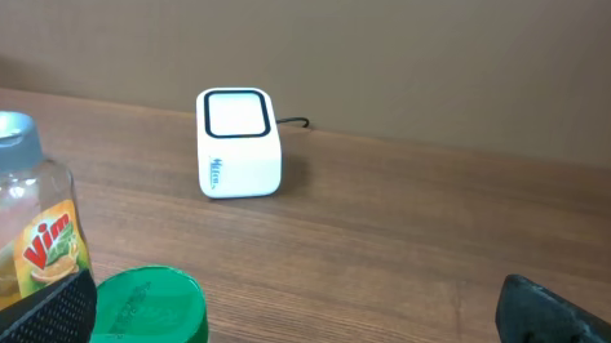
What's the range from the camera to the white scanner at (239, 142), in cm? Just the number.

44.8

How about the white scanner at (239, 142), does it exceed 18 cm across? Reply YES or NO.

NO.

